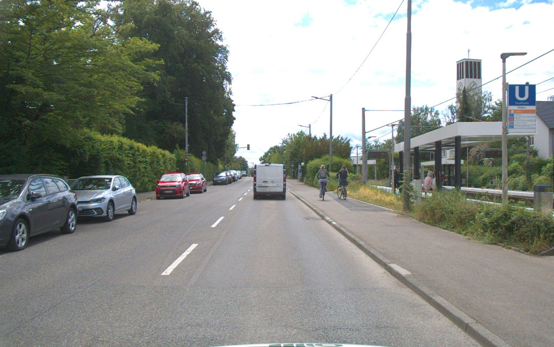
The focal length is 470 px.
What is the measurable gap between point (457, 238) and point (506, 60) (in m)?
4.77

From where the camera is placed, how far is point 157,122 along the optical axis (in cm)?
6343

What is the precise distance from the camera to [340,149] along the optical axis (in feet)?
184

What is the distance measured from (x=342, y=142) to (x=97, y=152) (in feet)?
128

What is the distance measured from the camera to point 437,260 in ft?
26.5

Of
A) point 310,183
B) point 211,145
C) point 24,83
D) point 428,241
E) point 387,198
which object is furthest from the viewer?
point 211,145

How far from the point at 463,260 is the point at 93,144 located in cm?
1972

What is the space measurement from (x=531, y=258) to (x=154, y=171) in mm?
31141

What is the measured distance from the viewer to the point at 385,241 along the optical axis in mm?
10187

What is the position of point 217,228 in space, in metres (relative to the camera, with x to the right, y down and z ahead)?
(-1.81, 1.54, 13.08)

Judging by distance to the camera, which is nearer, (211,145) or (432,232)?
(432,232)

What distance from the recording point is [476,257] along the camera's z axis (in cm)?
849

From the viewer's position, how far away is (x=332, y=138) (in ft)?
160

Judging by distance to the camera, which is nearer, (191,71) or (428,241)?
(428,241)

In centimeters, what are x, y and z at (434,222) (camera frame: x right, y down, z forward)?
(460, 147, 1398)

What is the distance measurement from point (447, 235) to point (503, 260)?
353 cm

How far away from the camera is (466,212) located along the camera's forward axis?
12.1 meters

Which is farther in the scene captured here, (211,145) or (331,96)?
(211,145)

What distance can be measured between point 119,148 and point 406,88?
57.3 ft

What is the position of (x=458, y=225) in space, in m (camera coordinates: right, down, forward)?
(4.71, 1.38, 12.37)

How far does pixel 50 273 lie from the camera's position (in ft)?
23.8

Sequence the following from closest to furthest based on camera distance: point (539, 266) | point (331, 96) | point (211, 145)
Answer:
point (539, 266), point (331, 96), point (211, 145)

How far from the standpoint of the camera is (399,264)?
7.71 m
